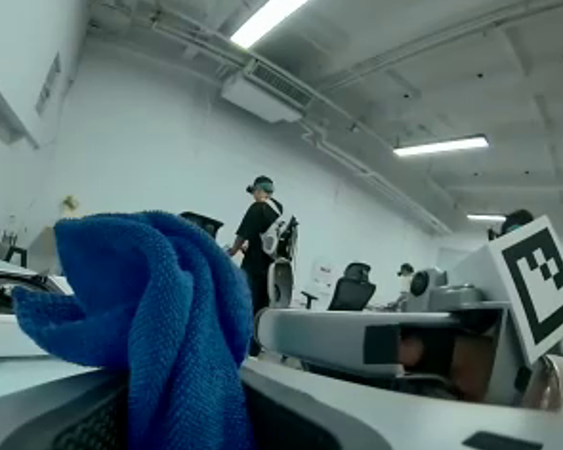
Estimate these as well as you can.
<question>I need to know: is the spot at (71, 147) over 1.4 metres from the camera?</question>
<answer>yes</answer>
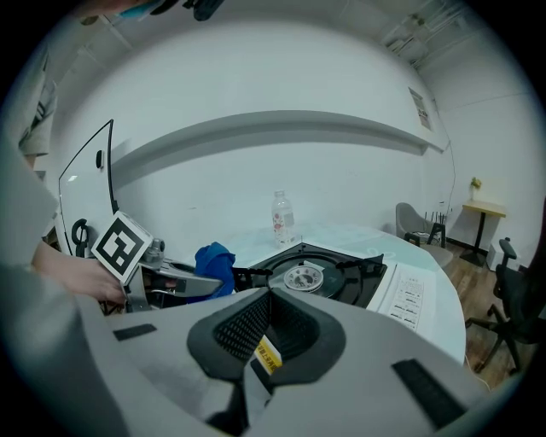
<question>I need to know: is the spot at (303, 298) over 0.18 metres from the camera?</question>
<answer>no</answer>
